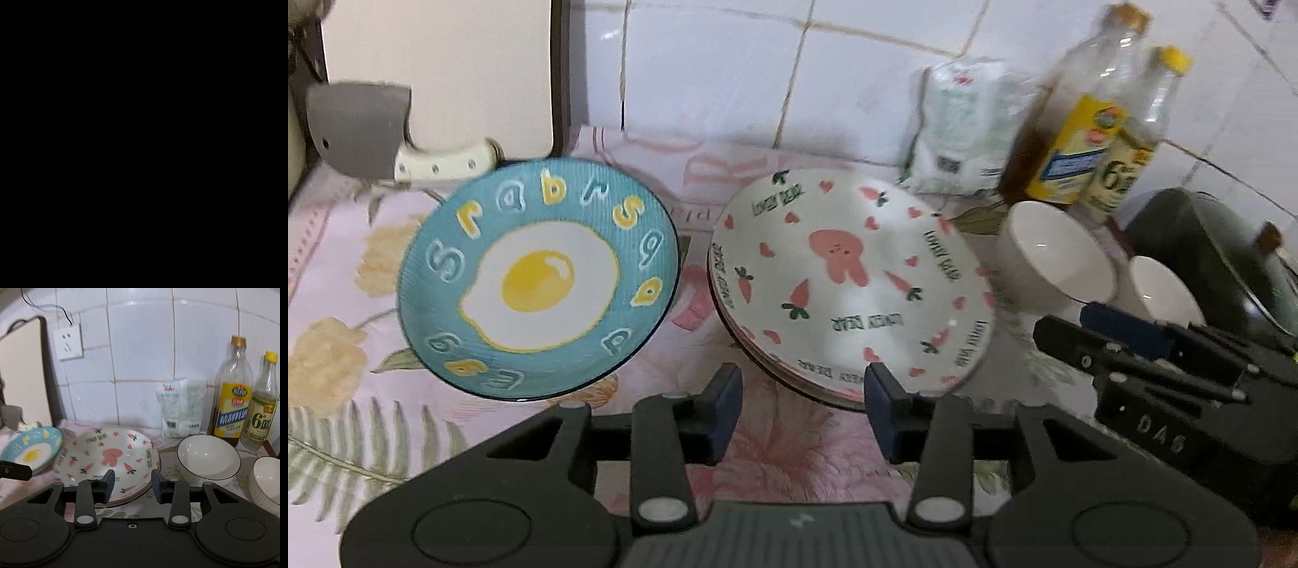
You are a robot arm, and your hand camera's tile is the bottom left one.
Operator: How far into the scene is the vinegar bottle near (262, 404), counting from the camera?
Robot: About 28.5 cm from the camera.
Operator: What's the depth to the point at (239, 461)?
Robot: The depth is 23.6 cm.
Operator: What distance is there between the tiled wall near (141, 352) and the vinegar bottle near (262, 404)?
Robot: Around 31.0 cm, point to point.
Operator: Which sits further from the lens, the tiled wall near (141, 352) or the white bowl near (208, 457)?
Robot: The tiled wall, by depth.
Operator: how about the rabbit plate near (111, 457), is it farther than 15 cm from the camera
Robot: yes
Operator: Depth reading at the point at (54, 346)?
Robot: It's about 37.2 cm away.
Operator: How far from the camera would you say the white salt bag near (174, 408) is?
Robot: Close to 36.0 cm.
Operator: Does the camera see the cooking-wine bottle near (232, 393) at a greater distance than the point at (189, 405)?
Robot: no
